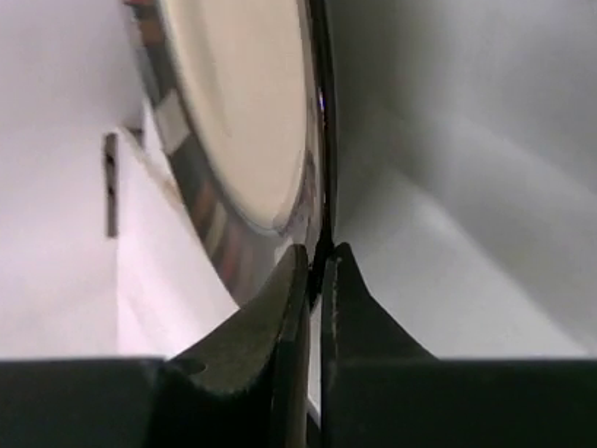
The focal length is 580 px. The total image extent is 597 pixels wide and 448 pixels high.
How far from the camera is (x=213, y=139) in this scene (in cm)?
25.4

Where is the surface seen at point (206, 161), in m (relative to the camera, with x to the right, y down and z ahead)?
(-0.041, -0.028, 0.262)

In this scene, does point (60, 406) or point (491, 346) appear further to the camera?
point (491, 346)

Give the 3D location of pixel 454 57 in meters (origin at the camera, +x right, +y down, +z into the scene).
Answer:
(0.040, -0.043, 0.142)

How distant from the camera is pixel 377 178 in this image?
0.180 m

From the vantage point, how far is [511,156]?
135 millimetres

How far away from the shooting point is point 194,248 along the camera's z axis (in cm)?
32.8

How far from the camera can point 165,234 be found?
14.29 inches

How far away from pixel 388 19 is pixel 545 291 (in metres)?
0.085

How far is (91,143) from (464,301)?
12.32 inches

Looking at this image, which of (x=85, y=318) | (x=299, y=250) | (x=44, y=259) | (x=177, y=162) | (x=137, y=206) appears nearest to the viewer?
(x=299, y=250)

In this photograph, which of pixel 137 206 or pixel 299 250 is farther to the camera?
pixel 137 206

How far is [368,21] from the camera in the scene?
167 mm

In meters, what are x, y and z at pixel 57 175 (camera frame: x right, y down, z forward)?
(-0.163, -0.033, 0.401)

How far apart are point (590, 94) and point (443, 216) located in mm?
57

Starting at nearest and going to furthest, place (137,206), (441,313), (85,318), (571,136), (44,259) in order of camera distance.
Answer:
(571,136), (441,313), (137,206), (44,259), (85,318)

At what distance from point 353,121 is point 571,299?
86mm

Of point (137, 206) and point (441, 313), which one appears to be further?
point (137, 206)

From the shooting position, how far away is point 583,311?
0.422 feet

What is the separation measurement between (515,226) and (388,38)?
65mm

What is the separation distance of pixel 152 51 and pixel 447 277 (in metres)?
0.173

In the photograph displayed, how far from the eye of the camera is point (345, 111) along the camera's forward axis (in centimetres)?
18.7

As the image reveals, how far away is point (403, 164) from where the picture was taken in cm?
16.9
